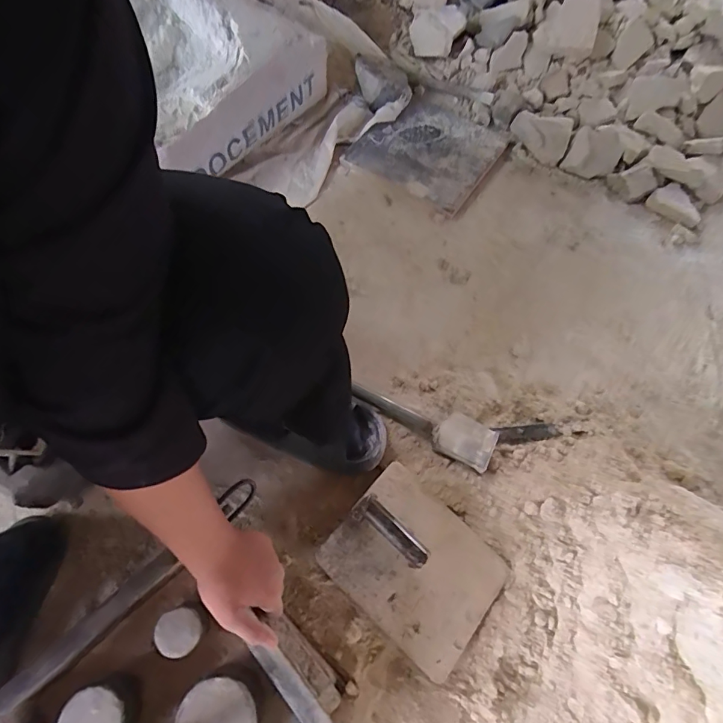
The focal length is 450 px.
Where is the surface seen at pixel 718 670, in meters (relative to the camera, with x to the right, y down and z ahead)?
(0.341, 0.295, 0.431)

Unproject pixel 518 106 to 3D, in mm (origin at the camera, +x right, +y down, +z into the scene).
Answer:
(305, -496, 868)

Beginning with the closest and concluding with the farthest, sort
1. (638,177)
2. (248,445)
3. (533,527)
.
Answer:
(533,527)
(248,445)
(638,177)

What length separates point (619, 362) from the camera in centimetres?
72.6

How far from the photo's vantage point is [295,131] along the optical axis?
875mm

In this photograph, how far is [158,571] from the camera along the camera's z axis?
466 millimetres

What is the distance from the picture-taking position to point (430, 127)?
88.2cm

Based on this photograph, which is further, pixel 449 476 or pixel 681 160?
pixel 681 160

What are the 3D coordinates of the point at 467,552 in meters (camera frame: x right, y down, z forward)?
(0.139, 0.250, 0.588)

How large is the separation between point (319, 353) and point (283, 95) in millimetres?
664

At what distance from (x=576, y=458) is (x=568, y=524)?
0.096m

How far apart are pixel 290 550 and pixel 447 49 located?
982 mm

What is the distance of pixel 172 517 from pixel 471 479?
0.374m

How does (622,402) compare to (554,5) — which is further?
(554,5)

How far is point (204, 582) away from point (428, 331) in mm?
474

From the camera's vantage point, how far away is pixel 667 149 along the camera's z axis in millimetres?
880

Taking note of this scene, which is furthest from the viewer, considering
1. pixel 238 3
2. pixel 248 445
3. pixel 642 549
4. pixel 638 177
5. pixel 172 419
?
pixel 638 177

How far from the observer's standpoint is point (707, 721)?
0.446m

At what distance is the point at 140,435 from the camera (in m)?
0.295

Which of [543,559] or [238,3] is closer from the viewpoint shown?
[543,559]

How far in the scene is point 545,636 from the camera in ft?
1.785

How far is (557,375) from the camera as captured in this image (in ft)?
2.316

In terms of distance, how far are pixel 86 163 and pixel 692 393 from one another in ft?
2.760
